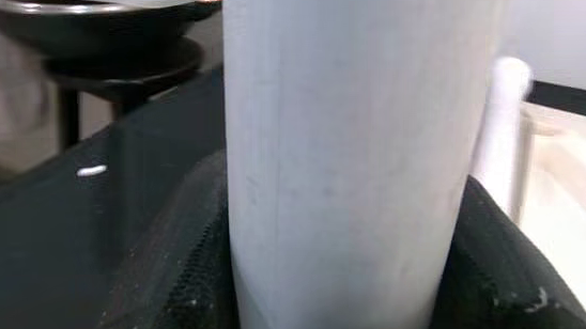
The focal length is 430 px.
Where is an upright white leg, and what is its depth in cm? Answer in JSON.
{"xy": [360, 110], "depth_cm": 5.1}
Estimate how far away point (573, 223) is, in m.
0.277
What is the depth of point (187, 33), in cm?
75.8
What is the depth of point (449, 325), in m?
0.063
